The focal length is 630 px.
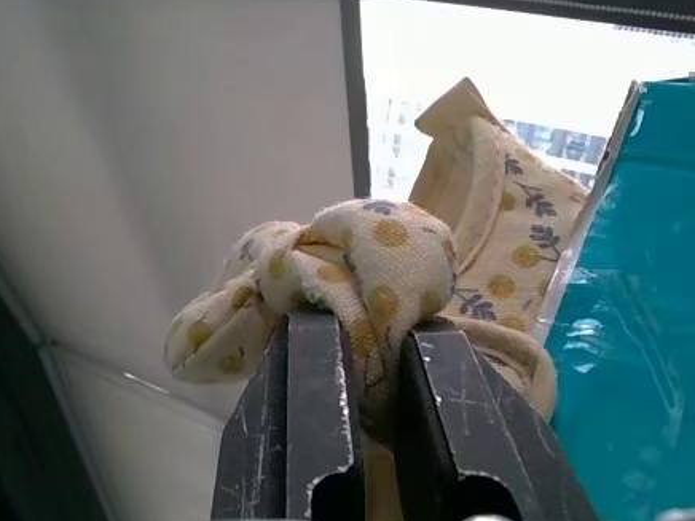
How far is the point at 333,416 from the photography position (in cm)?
6.9

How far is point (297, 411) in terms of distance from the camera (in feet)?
0.226

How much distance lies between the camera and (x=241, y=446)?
2.67 inches

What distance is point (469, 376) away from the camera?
0.259ft

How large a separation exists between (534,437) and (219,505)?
0.118 ft

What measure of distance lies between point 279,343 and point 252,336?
0.077 ft

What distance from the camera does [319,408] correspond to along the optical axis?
0.070 metres

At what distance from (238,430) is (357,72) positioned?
85.7 centimetres

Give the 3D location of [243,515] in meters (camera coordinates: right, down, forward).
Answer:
(-0.011, 0.027, 0.064)

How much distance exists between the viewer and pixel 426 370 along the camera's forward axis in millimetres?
79

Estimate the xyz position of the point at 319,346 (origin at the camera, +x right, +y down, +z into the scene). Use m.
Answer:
(-0.004, 0.011, 0.081)

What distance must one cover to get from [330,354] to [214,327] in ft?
0.120

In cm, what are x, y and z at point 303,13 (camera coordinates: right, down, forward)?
(-5.9, -32.9, 85.6)

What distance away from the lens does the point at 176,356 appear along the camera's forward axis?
4.64 inches

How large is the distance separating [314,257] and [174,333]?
4.0 cm

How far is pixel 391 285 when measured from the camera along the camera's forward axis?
91 millimetres

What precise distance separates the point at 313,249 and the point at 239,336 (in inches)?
0.86

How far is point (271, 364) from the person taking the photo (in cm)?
7.8
